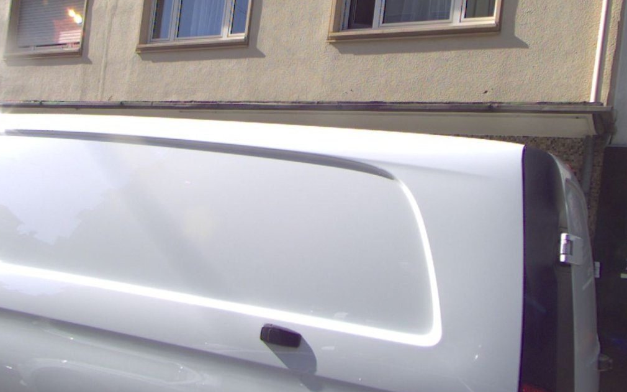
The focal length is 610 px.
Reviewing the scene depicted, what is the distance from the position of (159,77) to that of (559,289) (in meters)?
9.47

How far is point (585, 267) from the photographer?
61.0 inches

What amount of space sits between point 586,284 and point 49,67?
38.7 ft

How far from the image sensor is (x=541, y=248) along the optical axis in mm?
1534

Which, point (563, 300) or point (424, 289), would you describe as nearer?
point (563, 300)

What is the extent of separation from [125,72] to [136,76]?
0.29 metres

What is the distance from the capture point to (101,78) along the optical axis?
10.8 metres

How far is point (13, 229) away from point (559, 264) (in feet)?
6.54

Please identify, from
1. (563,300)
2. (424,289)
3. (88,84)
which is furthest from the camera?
(88,84)

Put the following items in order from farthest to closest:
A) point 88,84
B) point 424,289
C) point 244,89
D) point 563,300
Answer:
point 88,84, point 244,89, point 424,289, point 563,300

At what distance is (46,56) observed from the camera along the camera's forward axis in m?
11.6

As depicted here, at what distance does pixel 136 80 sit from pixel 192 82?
1.27 metres

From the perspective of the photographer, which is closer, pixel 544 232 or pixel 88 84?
pixel 544 232

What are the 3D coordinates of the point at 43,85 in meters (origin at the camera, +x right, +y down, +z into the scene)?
(-5.21, -2.04, 11.57)

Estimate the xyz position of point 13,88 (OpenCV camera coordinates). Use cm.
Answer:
(-602, -206, 1197)

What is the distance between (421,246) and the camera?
1666 millimetres

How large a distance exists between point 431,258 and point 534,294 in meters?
0.26

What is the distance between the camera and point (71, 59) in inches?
444

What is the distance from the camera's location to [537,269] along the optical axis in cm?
152

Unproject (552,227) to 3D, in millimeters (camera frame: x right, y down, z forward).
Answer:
(584, 78, 1556)

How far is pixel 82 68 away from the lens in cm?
1114

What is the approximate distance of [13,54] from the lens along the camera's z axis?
12.3 m

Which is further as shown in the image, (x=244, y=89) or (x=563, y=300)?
(x=244, y=89)
